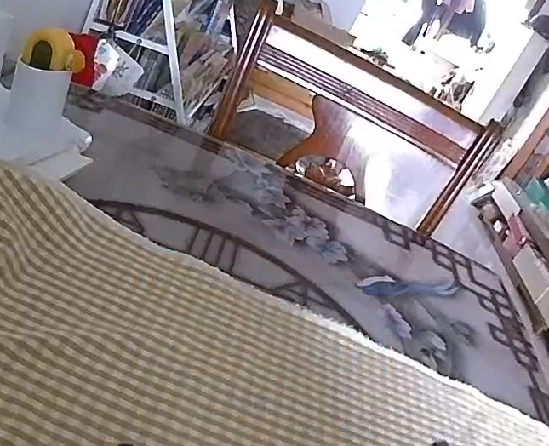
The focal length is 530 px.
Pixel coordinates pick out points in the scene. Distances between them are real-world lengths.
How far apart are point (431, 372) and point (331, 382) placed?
0.449 ft

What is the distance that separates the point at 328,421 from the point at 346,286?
0.687 feet

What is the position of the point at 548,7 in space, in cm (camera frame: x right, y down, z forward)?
(281.4, -241.0, 469.0)

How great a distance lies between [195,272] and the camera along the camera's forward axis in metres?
0.46

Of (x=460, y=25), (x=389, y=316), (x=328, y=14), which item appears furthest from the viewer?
(x=460, y=25)

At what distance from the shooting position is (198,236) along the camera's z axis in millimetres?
519

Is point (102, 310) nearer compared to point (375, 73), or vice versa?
point (102, 310)

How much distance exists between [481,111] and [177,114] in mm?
4514

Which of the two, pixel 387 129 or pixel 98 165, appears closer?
pixel 98 165

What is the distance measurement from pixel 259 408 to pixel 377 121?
21.40 inches

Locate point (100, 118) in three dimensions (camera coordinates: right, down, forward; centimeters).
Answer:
(-22.5, -14.2, 65.5)

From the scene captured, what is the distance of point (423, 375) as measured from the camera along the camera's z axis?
1.571 feet

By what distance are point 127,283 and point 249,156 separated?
38.4 cm

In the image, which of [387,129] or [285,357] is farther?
[387,129]

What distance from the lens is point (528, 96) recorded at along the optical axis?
15.101ft

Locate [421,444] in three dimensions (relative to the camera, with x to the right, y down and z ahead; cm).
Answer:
(12.3, 18.0, 39.4)

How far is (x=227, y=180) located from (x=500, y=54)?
509.9 centimetres

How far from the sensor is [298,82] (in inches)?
30.30

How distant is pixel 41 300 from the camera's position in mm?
349

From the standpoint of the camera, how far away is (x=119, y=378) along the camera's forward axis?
32.4 cm

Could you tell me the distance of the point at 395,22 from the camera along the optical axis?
4983 mm

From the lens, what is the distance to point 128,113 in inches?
27.67

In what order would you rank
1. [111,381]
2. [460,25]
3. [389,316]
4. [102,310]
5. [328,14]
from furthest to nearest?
[460,25]
[328,14]
[389,316]
[102,310]
[111,381]
